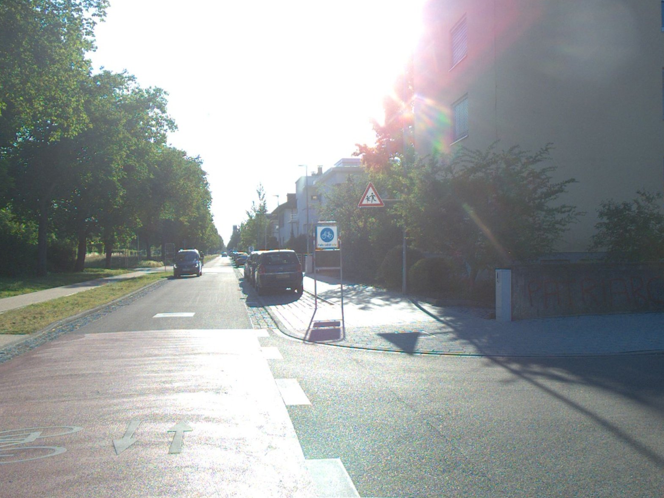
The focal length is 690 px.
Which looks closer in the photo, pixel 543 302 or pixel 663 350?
pixel 663 350

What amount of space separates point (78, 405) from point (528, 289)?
934cm

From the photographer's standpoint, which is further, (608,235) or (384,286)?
(384,286)

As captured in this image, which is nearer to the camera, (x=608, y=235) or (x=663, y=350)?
(x=663, y=350)

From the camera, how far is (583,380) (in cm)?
808

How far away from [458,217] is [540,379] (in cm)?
1229

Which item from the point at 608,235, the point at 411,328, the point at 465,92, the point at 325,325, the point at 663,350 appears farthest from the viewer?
the point at 465,92

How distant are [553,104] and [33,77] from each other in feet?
51.0

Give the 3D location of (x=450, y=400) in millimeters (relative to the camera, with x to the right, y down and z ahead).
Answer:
(1190, 1454, 6923)

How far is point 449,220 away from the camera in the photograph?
1952 cm

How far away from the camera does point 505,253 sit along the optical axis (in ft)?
62.5

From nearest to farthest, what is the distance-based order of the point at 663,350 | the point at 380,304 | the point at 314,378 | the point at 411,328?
the point at 314,378, the point at 663,350, the point at 411,328, the point at 380,304

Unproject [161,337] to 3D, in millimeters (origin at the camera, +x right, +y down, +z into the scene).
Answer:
(-3255, 1596, 13053)

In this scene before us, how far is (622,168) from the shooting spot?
22.2 metres

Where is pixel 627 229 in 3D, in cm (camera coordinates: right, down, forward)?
(841, -53, 1965)

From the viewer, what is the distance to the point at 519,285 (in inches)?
535

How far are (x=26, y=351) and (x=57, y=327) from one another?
352 cm

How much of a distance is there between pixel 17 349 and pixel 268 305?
9.71 m

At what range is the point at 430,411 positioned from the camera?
21.4ft

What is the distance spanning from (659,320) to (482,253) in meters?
6.47

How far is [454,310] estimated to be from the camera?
16974 mm

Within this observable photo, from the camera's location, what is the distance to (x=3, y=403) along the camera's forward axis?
7.33 meters

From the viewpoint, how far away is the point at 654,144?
73.0ft
